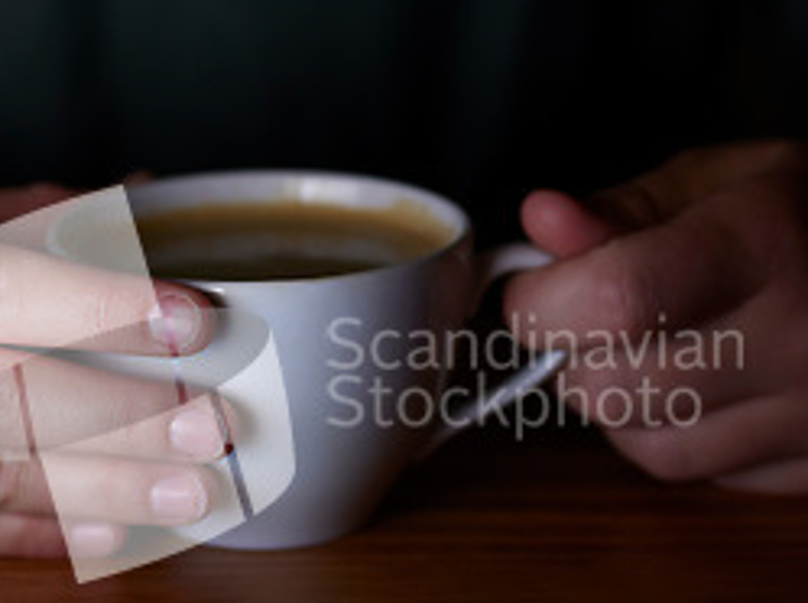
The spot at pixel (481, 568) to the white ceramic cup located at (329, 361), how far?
It's about 5.8 cm.
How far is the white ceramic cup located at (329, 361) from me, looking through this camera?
The camera is 46.8 cm from the white ceramic cup located at (329, 361).
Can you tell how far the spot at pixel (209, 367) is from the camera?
Maybe 46.5 cm.
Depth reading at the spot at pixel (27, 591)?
It's about 47.8 cm away.
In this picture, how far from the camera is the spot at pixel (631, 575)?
The spot at pixel (631, 575) sits about 48.1 cm away.
